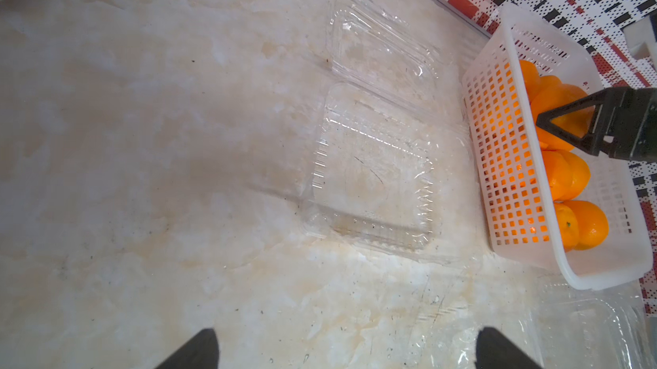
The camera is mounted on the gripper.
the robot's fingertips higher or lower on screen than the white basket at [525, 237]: lower
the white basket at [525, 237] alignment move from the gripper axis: 0.216 meters right; 0.102 meters down
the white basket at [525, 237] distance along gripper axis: 0.201 meters
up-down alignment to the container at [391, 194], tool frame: 0.059 meters down
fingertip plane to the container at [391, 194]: 0.225 meters
